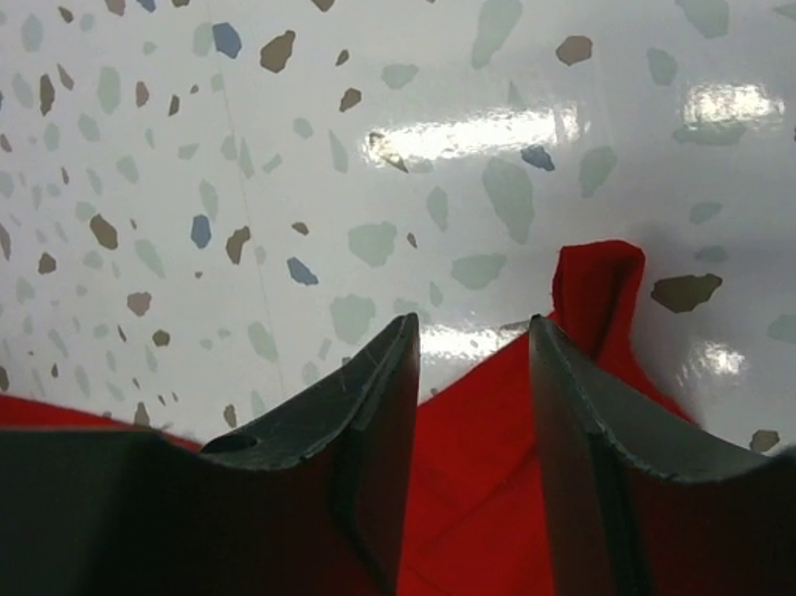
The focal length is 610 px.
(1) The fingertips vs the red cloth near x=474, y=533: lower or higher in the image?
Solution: The fingertips are higher in the image.
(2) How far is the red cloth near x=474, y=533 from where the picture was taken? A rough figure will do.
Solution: Depth: 22 centimetres.
